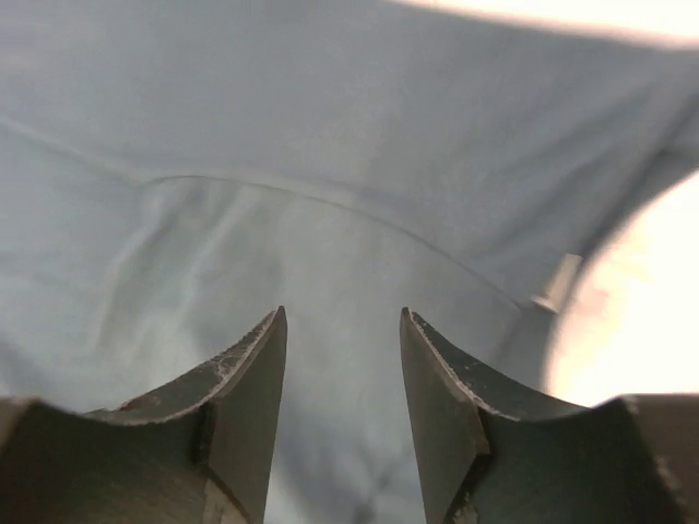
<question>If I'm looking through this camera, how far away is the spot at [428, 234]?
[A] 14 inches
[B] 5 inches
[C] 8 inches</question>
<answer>[C]</answer>
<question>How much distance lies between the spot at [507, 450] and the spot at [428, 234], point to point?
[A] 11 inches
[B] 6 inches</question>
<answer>[B]</answer>
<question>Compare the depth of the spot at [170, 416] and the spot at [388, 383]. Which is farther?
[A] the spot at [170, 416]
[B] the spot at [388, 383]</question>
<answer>[B]</answer>
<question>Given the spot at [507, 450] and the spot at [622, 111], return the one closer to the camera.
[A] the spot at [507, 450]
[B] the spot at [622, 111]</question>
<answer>[A]</answer>
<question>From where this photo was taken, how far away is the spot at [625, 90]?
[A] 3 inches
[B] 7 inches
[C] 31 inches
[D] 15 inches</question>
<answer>[B]</answer>
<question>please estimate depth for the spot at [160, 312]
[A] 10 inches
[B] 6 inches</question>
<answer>[A]</answer>
